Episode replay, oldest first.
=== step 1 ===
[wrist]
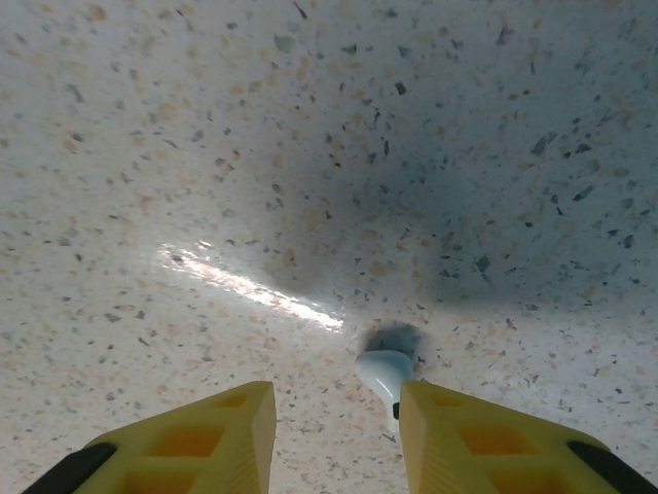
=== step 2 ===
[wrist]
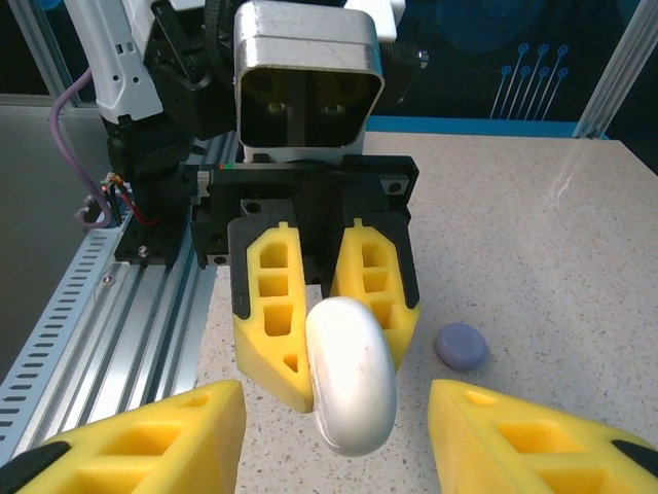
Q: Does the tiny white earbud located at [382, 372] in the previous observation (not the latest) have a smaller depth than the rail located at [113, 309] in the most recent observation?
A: Yep.
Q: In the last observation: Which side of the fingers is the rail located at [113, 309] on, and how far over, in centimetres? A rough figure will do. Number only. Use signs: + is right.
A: -23
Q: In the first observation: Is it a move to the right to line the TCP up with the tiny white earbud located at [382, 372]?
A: Yep.
